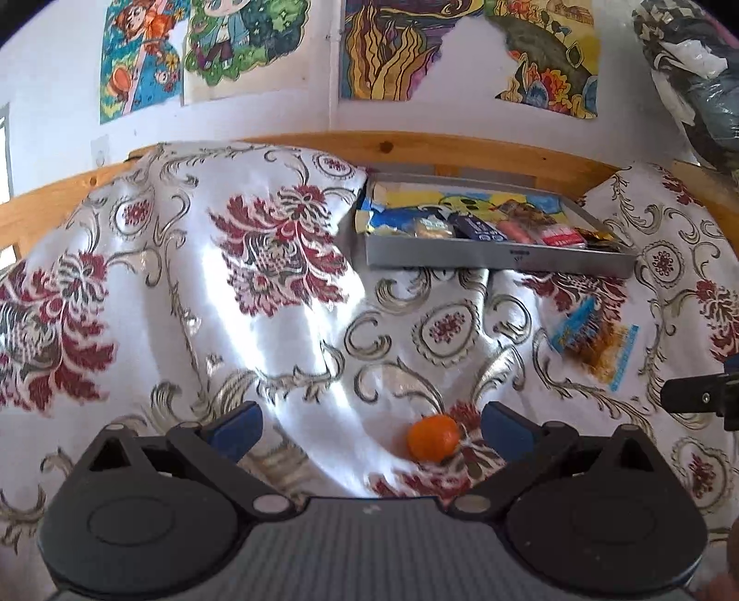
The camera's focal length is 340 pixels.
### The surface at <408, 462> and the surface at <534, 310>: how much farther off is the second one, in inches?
3.6 inches.

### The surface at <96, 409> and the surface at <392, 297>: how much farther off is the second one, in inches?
7.6 inches.

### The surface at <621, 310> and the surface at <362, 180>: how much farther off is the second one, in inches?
6.3 inches.

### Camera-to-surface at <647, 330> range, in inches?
Roughly 11.8 inches from the viewpoint.

